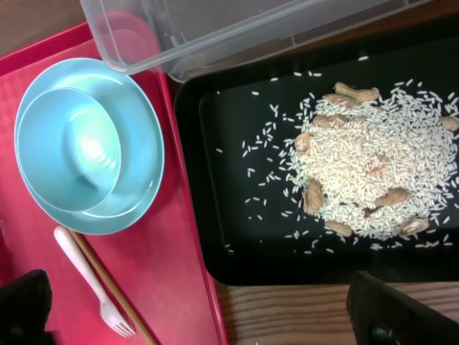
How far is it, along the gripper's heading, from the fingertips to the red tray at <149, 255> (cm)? 20.4
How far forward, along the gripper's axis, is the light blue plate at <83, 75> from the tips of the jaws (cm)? 25.9
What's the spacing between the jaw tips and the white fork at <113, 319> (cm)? 32.1
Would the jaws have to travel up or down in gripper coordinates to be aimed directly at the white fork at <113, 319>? down
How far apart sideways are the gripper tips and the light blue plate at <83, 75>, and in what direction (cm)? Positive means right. -12.1
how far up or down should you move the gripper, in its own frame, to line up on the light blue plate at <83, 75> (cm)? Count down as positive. -2.9
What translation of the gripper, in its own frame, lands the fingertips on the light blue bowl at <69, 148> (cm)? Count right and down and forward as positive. (-14.7, 4.9, 25.4)
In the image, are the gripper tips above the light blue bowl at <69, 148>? no
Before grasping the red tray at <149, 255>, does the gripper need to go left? yes
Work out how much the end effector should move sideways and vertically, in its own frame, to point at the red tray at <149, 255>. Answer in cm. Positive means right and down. (-5.6, 15.7)
